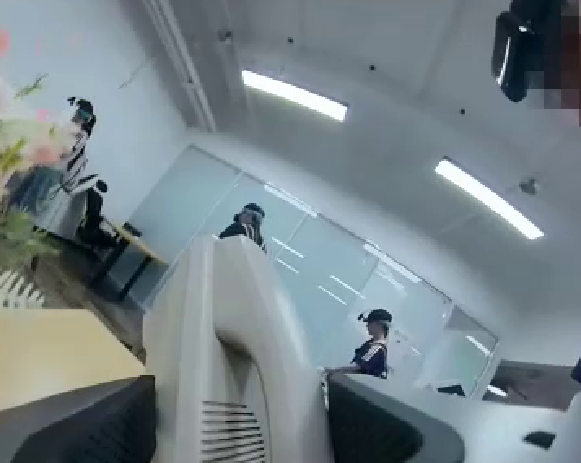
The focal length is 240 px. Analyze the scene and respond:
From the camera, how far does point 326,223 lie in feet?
11.04

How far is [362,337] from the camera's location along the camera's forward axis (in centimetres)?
283.0

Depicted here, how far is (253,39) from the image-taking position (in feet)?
10.15

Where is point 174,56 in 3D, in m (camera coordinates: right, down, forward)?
(-1.325, -2.245, 2.545)

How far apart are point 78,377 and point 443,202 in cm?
426.0

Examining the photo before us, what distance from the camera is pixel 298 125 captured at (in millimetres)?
4038

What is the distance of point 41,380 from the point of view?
0.648ft

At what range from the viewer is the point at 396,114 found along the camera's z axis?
303.7cm

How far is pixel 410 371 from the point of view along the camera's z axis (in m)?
2.68

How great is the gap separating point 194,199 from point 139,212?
0.97 metres

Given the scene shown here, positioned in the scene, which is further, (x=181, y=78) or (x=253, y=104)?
(x=253, y=104)

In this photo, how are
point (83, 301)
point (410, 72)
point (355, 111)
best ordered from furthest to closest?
point (355, 111), point (410, 72), point (83, 301)

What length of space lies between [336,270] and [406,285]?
943mm

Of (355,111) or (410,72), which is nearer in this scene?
(410,72)

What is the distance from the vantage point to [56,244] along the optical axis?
93.29 inches

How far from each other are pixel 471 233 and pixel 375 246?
1.59 meters

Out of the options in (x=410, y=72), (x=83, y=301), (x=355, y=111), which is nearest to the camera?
(x=83, y=301)

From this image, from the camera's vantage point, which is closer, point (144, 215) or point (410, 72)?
point (410, 72)

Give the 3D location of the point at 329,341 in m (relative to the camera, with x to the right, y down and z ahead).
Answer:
(0.502, 1.316, 2.800)

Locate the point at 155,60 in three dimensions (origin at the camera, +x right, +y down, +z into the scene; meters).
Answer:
(-1.719, -2.415, 2.735)

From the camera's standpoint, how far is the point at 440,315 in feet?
9.67

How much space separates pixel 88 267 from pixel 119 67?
2.69m

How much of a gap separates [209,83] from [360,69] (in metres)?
2.33
